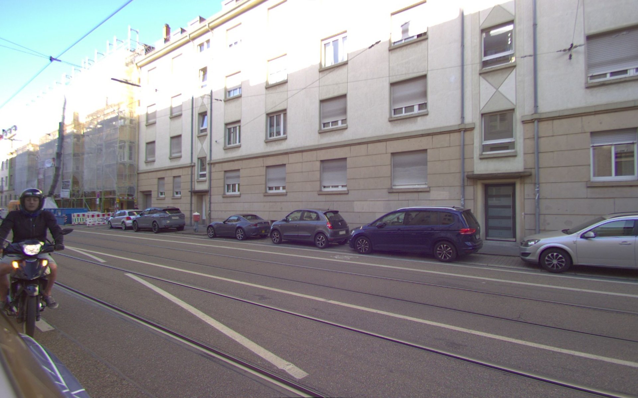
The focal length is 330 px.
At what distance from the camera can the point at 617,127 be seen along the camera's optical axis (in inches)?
418

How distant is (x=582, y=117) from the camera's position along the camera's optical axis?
36.6 feet

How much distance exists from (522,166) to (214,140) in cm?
1890

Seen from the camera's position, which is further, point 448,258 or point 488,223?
point 488,223

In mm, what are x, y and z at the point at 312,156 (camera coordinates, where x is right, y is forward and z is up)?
(-101, 18153, 2231)

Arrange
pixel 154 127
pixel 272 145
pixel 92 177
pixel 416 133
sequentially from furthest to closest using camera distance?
pixel 92 177
pixel 154 127
pixel 272 145
pixel 416 133

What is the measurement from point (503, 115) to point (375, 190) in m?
6.58

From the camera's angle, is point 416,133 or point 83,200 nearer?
point 416,133

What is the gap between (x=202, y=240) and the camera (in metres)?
16.2

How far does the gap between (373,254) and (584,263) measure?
5.72m

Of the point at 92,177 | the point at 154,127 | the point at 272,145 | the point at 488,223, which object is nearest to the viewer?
the point at 488,223

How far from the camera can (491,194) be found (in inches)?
521

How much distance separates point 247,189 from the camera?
21347 mm

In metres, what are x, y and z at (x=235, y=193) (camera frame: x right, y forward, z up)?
(-5.28, 22.40, 0.27)

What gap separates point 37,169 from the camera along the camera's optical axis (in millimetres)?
46661

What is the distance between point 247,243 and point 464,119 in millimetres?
10512

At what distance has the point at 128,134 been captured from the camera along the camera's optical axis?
2992cm

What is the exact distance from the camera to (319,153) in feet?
58.5

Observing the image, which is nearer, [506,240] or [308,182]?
[506,240]

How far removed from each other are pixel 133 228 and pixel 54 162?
26155 millimetres

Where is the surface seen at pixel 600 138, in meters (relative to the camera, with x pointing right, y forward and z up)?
(9.52, 11.02, 1.91)

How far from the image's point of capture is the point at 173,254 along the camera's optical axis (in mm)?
10507

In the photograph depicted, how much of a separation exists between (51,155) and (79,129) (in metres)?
5.19
